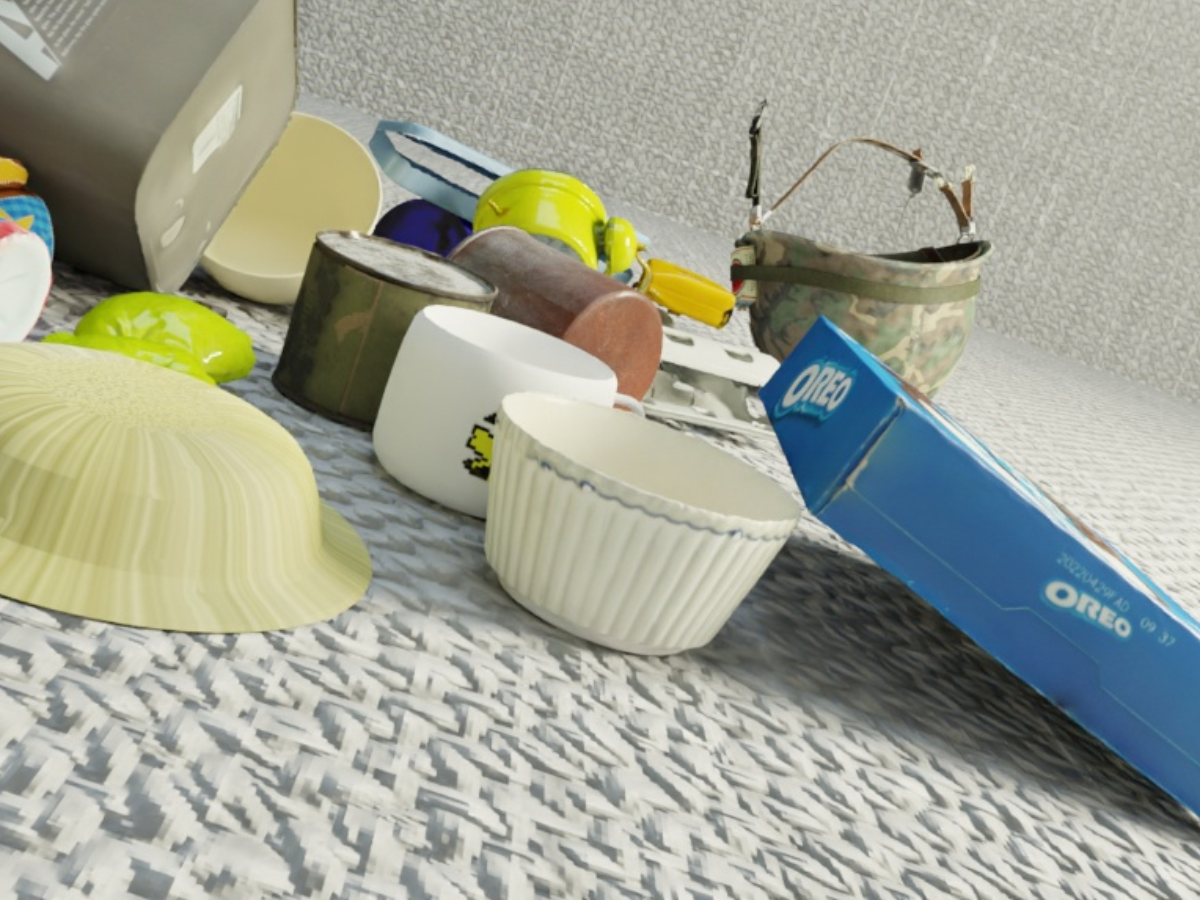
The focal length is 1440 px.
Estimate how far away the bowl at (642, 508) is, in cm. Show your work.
Edge pixels: (495, 432), (793, 532)
Actual size ≈ 11.4 cm
Size in pixels = √((793 − 495)² + (532 − 432)²) = 314 px
Distance from the camera = focal length × actual size ÷ size in pixels = 1440 × 11.4 ÷ 314 = 52.3 cm
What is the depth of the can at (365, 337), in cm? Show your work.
Edge pixels: (413, 246), (355, 426)
Actual size ≈ 9.0 cm
Size in pixels = √((413 − 355)² + (426 − 246)²) = 189 px
Distance from the camera = focal length × actual size ÷ size in pixels = 1440 × 9.0 ÷ 189 = 68.6 cm
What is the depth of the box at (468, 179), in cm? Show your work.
Edge pixels: (368, 144), (648, 246)
Actual size ≈ 19.5 cm
Size in pixels = √((648 − 368)² + (246 − 144)²) = 298 px
Distance from the camera = focal length × actual size ÷ size in pixels = 1440 × 19.5 ÷ 298 = 94.2 cm
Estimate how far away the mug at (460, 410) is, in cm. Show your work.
Edge pixels: (409, 325), (643, 414)
Actual size ≈ 10.7 cm
Size in pixels = √((643 − 409)² + (414 − 325)²) = 250 px
Distance from the camera = focal length × actual size ÷ size in pixels = 1440 × 10.7 ÷ 250 = 61.6 cm
